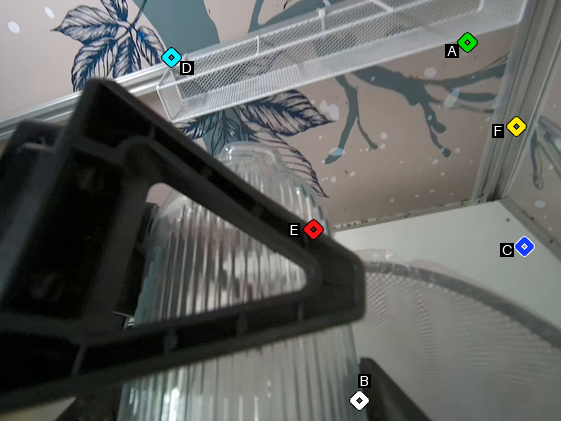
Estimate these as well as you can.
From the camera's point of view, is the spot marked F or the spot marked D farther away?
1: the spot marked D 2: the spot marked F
2
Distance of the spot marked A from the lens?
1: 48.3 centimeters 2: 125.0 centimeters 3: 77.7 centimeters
1
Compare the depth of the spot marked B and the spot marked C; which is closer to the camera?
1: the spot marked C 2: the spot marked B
2
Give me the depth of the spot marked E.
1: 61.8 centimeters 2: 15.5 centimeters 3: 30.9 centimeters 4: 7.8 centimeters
4
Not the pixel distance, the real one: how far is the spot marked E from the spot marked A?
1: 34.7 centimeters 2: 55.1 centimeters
2
